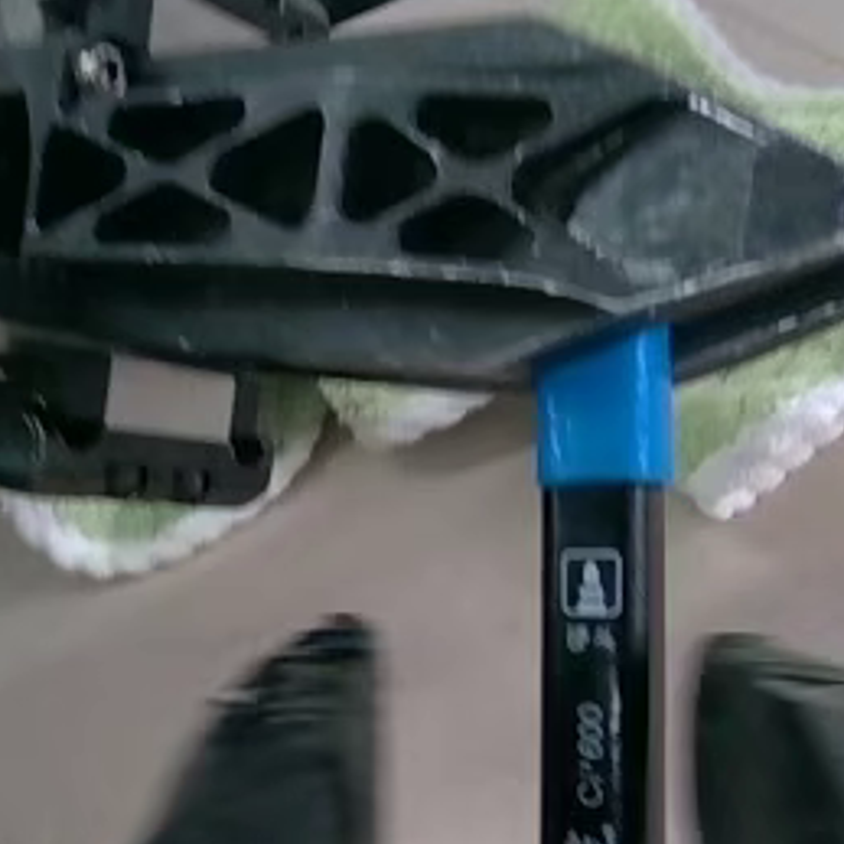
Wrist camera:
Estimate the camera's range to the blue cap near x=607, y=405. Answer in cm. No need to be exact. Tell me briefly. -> From where the picture was taken, the blue cap near x=607, y=405 is about 10 centimetres away.
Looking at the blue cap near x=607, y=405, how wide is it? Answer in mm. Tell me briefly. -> For the blue cap near x=607, y=405, the width is 10 millimetres.
